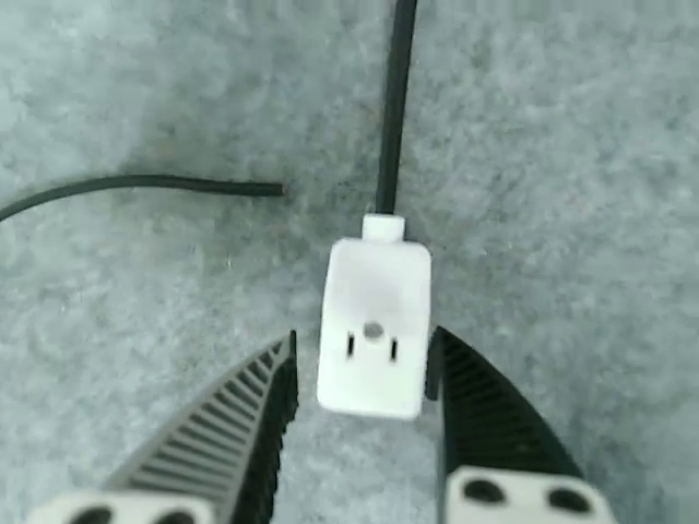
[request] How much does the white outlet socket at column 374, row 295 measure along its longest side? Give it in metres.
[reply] 0.056 metres.
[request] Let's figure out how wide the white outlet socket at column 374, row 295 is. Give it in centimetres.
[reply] 2.9 centimetres.
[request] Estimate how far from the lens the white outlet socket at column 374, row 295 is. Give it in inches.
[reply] 5.3 inches.
